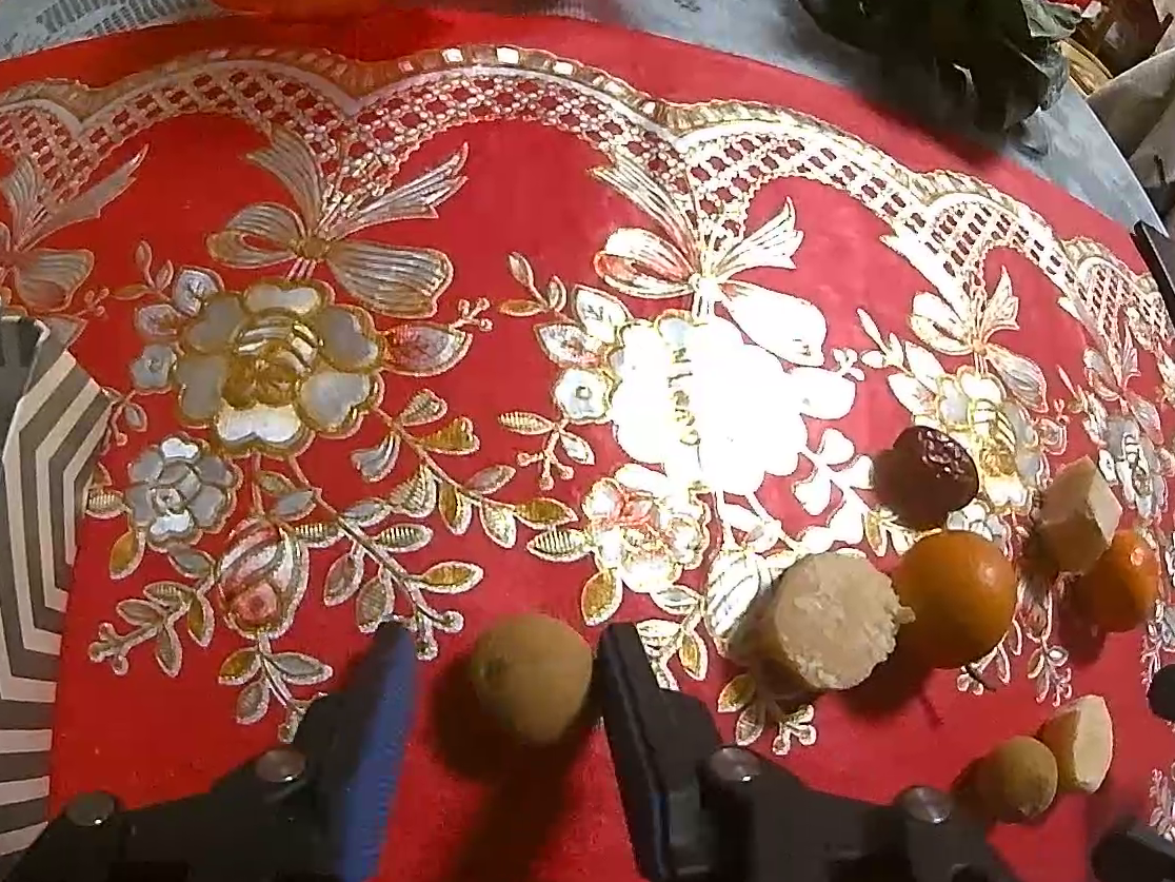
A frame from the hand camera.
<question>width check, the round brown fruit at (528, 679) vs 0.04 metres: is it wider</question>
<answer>no</answer>
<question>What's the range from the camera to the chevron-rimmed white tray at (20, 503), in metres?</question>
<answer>Around 0.100 metres.</answer>
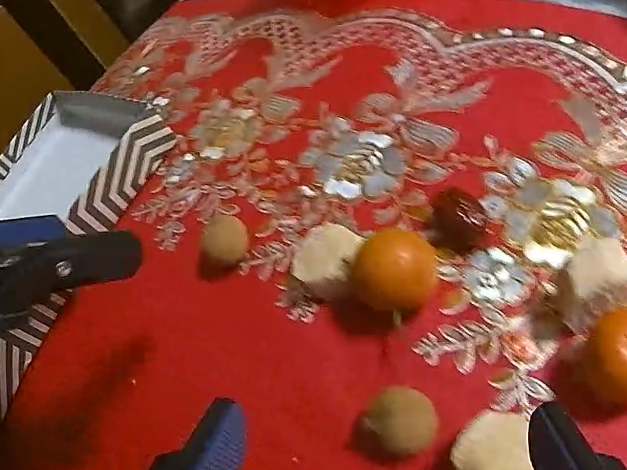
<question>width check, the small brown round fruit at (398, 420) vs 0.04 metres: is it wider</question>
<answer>no</answer>
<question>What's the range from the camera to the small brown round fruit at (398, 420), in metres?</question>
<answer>Around 0.157 metres.</answer>
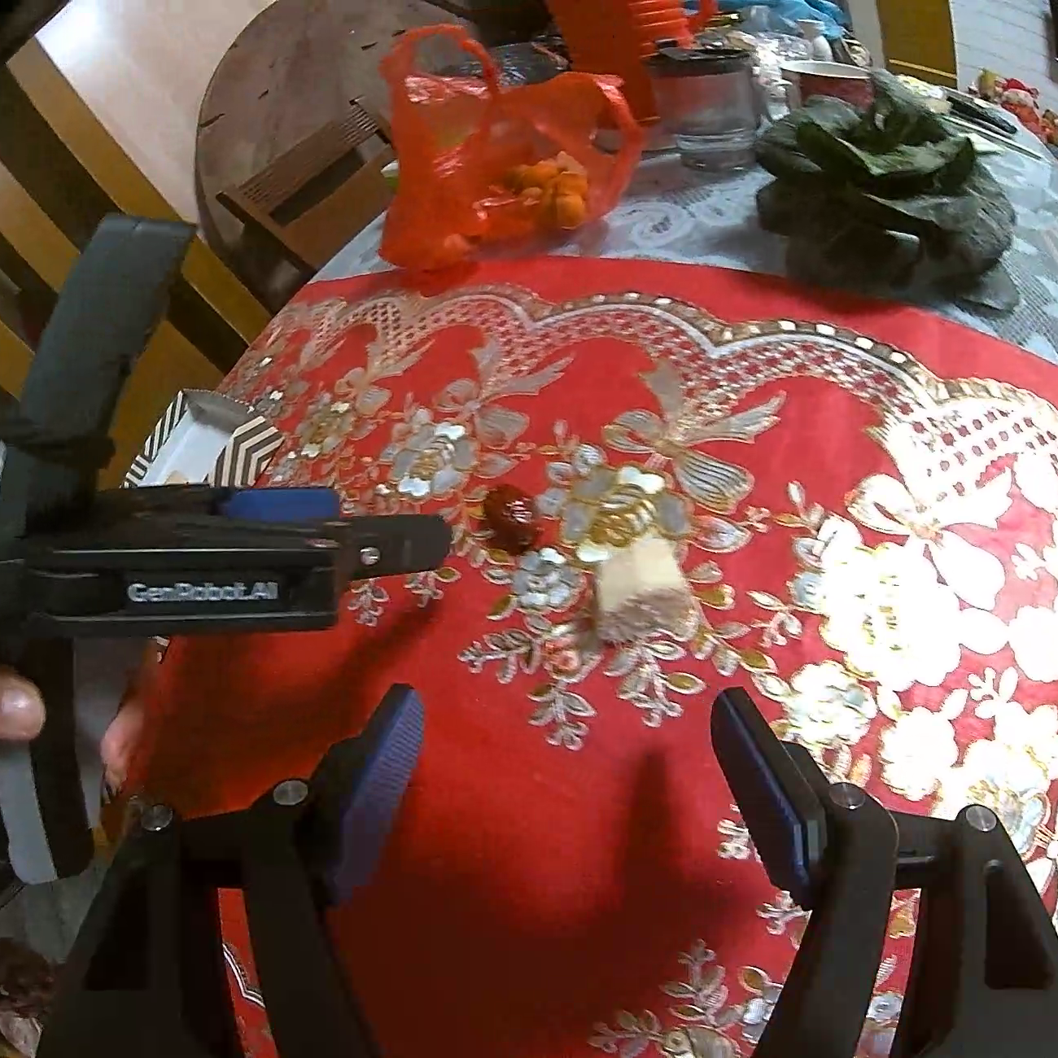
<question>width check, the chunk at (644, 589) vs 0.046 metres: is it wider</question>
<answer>no</answer>
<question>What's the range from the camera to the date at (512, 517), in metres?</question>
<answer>Around 0.193 metres.</answer>
